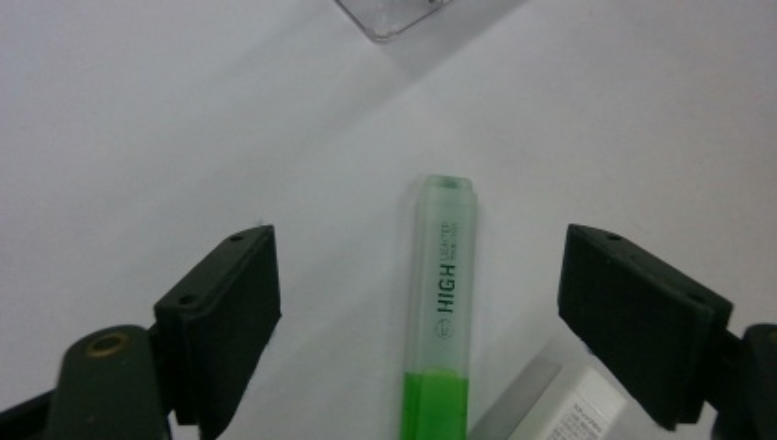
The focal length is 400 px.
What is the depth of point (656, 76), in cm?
21.1
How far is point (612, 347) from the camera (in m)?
0.082
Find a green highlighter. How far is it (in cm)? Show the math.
Position in the image: (440, 308)
Edges: (411, 307), (469, 309)
Size in pixels = √((469 − 411)² + (309 − 307)²) = 58 px
Actual size ≈ 2.3 cm
Distance from the camera = focal length × actual size ÷ size in pixels = 400 × 2.3 ÷ 58 = 15.9 cm
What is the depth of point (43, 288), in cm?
15.9
